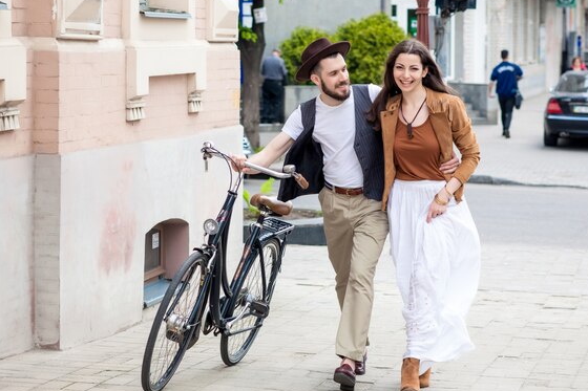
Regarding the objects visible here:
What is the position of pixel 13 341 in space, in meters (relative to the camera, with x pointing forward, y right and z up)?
(8.04, -1.64, -0.85)

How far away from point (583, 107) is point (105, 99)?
18515mm

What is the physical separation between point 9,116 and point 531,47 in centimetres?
4292

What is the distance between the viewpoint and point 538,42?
166 feet

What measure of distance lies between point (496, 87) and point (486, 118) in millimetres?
2700

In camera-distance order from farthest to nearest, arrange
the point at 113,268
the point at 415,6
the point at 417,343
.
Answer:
the point at 415,6, the point at 113,268, the point at 417,343

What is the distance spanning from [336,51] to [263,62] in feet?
75.4

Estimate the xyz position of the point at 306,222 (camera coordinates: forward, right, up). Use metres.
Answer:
(14.12, 0.12, -0.28)

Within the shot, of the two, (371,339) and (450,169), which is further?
(371,339)

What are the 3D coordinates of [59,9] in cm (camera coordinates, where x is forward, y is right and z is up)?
(808, -138, 109)

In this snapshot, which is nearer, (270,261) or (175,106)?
(270,261)

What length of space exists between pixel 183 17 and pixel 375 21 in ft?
67.1

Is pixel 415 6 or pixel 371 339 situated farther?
pixel 415 6

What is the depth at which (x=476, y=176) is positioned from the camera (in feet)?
71.7

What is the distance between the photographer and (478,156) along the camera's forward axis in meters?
7.36

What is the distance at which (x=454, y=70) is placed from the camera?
37872 millimetres

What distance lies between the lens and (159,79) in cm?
966

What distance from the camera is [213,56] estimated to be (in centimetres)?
1068

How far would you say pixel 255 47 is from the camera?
2214cm

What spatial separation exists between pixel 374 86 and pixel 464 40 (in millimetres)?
30532

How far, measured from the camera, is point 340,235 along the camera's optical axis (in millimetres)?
7547

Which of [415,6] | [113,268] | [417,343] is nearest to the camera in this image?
[417,343]

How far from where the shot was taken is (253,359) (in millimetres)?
8266
